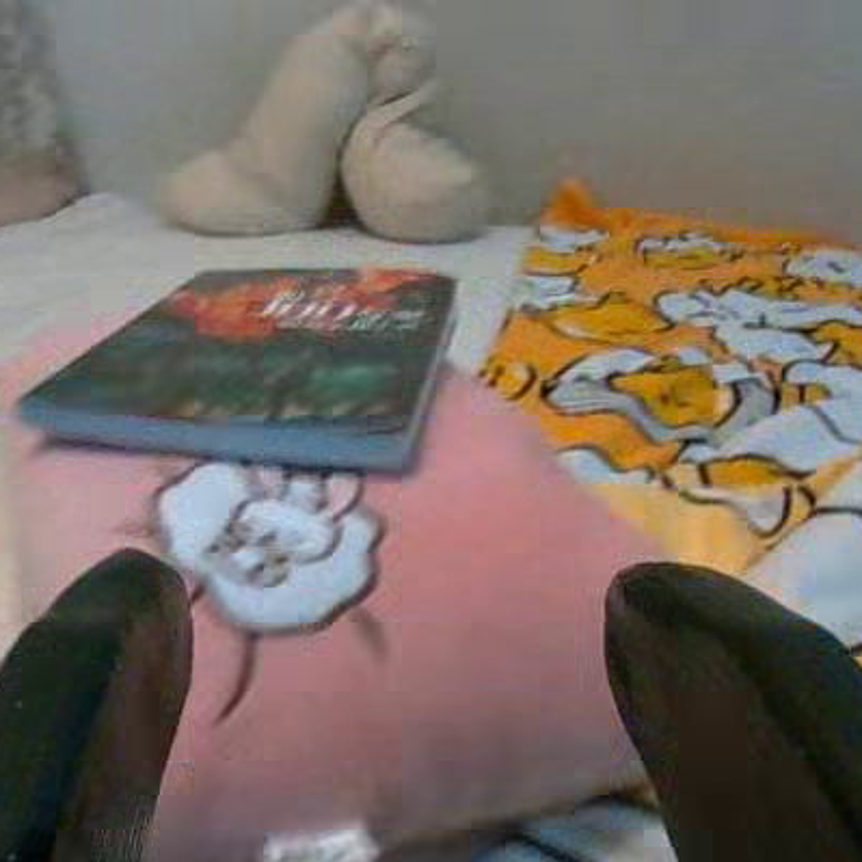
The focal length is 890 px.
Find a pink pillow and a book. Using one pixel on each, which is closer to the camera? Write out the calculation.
Pink pillow: at (402, 670), depth ≈ 24.8 cm
Book: at (305, 368), depth ≈ 34.3 cm
Depths: 24.8 < 34.3
Closer: pink pillow
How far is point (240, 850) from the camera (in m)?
0.23
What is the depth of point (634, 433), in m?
0.61
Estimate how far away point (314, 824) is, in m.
0.23
